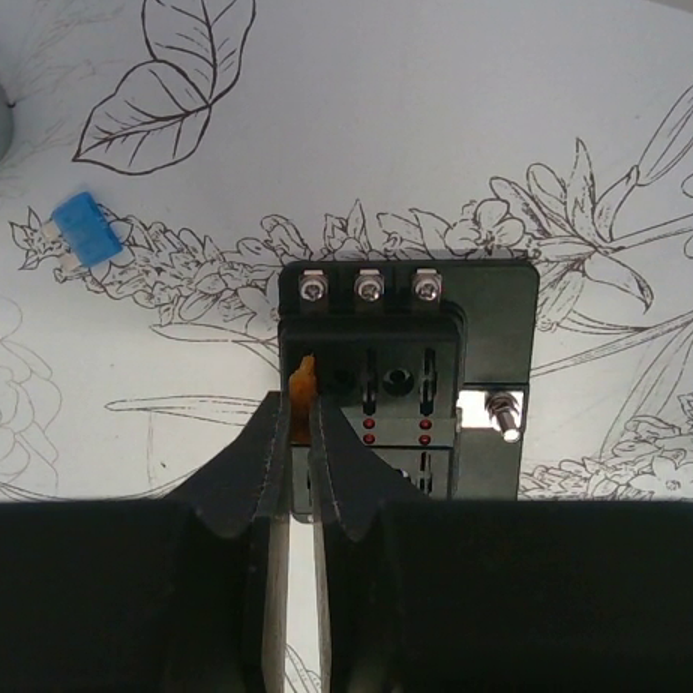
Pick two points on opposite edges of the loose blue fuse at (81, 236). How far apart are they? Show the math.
Physical size: about 1.9 cm
Edge pixels: (64, 201), (96, 264)
Size in pixels = sqrt((96 - 64)^2 + (264 - 201)^2) = 71 px
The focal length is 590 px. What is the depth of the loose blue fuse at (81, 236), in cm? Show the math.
Distance = focal length * physical size / size in pixels = 590 * 1.9 / 71 = 15.8 cm
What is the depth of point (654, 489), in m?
0.181
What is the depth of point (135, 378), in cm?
18.4
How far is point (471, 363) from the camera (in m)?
0.166
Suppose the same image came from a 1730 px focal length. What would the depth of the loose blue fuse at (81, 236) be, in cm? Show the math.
Distance = focal length * physical size / size in pixels = 1730 * 1.9 / 71 = 46.3 cm
